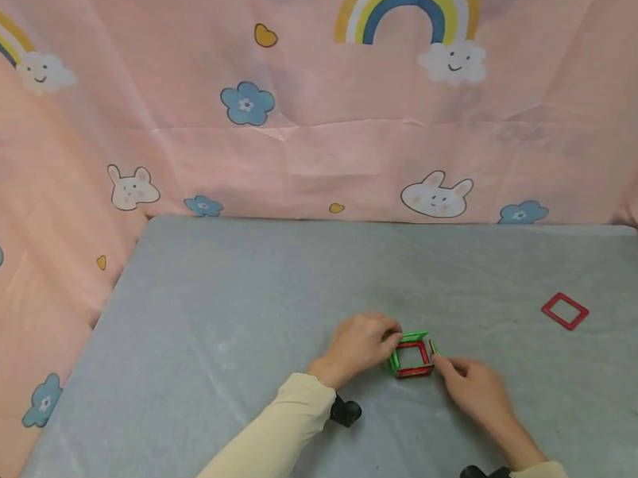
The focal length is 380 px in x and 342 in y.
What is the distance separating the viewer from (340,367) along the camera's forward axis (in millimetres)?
489

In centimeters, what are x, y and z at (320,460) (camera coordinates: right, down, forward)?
(0.2, 34.1, 53.0)

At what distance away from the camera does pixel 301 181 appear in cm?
71.6

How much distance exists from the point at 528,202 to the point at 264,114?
50.2cm

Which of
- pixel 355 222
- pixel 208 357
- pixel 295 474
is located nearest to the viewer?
pixel 295 474

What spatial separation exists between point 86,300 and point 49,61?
1.394 feet

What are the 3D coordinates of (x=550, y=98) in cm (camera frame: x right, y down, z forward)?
(33.5, -22.4, 55.1)

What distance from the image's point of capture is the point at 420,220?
757 millimetres

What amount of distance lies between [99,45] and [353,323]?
58.0 centimetres

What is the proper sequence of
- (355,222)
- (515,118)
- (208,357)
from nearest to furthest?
1. (515,118)
2. (208,357)
3. (355,222)

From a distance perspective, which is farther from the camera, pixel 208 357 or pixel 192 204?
pixel 192 204

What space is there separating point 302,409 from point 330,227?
42.7cm

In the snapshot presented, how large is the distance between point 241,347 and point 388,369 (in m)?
0.245

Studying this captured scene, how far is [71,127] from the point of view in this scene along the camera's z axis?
0.634m

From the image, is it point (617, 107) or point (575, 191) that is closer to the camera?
point (617, 107)

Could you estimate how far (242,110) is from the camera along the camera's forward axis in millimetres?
627

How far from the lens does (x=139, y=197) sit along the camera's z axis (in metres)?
0.818

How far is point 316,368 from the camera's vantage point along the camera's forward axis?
0.492m

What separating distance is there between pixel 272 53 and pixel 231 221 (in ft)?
1.293

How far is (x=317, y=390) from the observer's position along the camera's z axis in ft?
1.502

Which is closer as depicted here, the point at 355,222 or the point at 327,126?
the point at 327,126

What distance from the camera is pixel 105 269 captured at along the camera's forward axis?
73.5 cm

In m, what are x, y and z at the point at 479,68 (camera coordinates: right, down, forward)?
(0.220, -0.260, 0.527)
